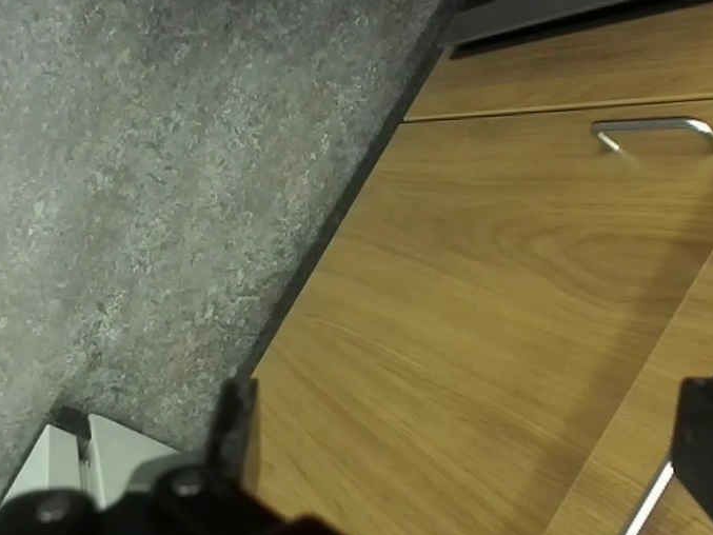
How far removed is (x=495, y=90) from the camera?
0.814 m

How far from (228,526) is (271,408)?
778 mm

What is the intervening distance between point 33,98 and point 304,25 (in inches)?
14.33

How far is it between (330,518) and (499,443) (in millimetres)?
191

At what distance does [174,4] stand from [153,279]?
1.161ft

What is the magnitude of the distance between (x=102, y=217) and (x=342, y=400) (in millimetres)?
452

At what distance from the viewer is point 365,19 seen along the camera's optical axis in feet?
3.539

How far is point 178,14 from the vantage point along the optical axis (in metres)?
0.988

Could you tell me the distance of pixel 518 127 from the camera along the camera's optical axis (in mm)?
733

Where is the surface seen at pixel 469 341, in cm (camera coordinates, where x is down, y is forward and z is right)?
(5.9, 61.1, 8.8)

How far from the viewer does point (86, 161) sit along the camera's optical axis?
3.197ft

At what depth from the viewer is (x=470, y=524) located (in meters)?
0.497

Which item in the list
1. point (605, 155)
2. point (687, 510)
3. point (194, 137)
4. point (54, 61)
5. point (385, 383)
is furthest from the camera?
point (194, 137)

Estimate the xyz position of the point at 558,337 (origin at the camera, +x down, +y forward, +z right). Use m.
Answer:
(0.048, 0.527, 0.136)

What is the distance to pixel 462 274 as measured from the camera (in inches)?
26.57

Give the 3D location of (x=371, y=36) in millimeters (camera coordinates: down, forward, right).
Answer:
(-318, 1085, 19)

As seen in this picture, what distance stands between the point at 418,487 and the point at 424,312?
177mm

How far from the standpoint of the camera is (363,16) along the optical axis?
3.531 ft

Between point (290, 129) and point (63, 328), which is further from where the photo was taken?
point (290, 129)

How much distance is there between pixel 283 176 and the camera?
1.071 meters

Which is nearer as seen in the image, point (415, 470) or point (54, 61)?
point (415, 470)

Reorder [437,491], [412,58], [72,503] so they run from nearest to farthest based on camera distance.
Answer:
1. [72,503]
2. [437,491]
3. [412,58]

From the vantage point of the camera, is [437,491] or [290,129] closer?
[437,491]
